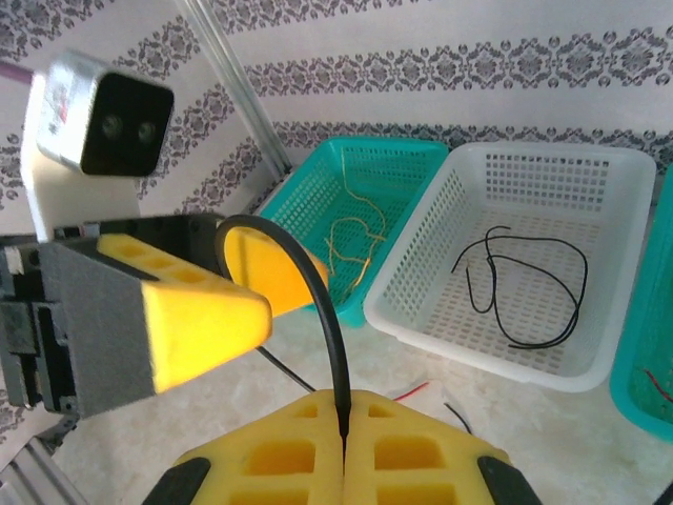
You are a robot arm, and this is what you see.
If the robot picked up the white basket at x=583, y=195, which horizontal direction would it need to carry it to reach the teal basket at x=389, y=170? left
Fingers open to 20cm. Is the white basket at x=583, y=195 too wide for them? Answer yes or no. Yes
